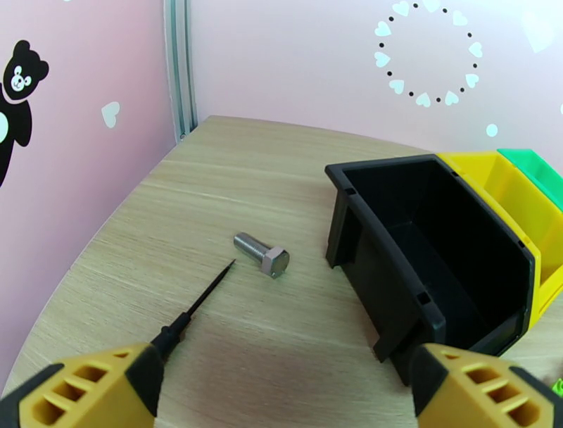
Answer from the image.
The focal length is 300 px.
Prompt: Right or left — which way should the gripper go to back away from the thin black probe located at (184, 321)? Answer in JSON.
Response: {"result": "right"}

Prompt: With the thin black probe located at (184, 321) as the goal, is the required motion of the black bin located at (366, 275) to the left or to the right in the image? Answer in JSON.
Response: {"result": "left"}

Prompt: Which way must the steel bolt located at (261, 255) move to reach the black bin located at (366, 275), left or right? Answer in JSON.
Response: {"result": "right"}

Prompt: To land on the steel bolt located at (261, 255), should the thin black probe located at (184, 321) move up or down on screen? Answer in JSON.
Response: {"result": "up"}

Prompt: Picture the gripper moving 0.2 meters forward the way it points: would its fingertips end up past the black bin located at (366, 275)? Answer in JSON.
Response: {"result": true}

